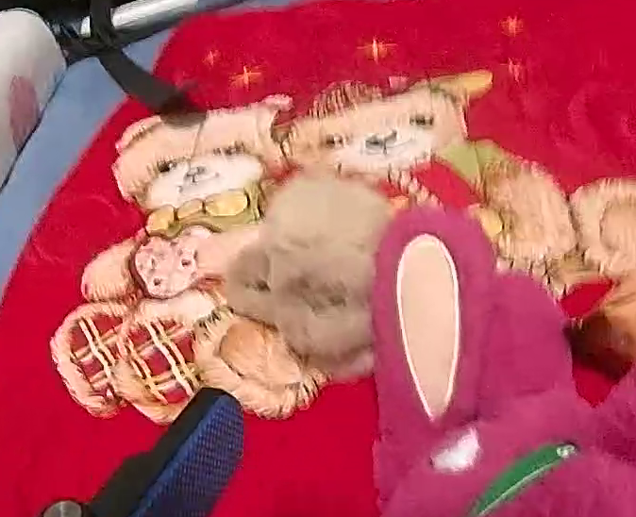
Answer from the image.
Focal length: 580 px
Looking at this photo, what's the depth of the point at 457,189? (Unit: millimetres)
339 mm.
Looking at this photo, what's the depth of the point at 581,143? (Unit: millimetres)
354 mm.
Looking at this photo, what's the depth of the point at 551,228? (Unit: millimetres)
298 mm.
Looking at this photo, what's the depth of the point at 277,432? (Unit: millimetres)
234 mm.
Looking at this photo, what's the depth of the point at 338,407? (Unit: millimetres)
238 mm.
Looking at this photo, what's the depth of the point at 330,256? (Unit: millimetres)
233 mm.
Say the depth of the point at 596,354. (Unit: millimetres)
208 mm.
